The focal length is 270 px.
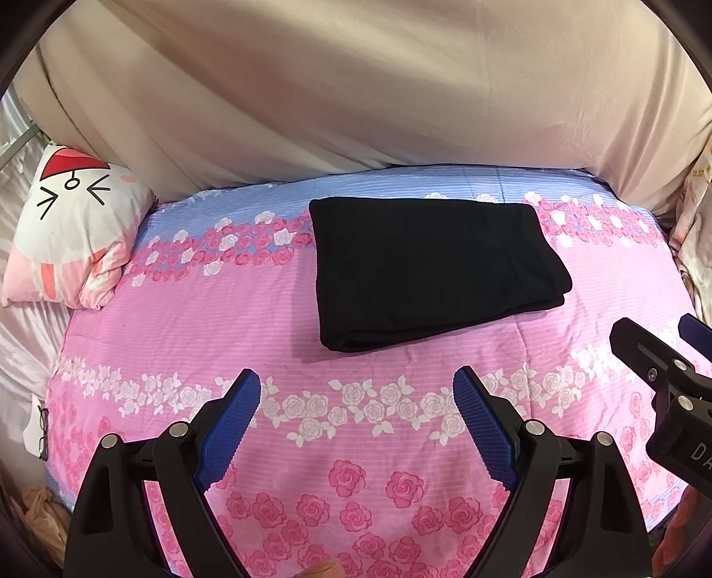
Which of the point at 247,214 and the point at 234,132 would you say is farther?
the point at 247,214

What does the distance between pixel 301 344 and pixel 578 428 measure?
1.126ft

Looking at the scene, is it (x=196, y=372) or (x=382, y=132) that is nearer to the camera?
(x=196, y=372)

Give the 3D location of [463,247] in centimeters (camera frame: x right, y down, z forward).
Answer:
(13.8, -6.4, 34.2)

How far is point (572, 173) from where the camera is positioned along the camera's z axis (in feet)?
1.45

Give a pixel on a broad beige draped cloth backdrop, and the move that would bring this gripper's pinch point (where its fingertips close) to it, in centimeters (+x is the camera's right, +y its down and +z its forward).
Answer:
(356, 89), offset (-0.1, -32.5, 18.0)

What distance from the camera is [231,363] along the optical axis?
0.31 m

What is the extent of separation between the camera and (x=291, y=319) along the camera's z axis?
0.34 metres

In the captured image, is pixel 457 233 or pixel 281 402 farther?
pixel 457 233

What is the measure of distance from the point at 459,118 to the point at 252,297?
412mm

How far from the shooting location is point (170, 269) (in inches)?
16.63

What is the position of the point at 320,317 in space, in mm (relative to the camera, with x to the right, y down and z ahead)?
(-41, 22, 307)

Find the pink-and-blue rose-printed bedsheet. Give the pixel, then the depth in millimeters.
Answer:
[178, 320], 357 millimeters

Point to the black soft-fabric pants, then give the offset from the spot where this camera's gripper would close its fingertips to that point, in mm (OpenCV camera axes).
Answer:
(427, 271), offset (84, -65, 195)

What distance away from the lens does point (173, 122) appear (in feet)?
1.05

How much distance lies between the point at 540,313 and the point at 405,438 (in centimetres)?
22.5

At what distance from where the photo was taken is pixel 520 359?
10.79 inches

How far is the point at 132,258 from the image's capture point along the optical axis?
0.46 m

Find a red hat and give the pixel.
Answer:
[65, 163]

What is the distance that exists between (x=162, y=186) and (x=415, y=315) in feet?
1.94

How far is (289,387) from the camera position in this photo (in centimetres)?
29.1
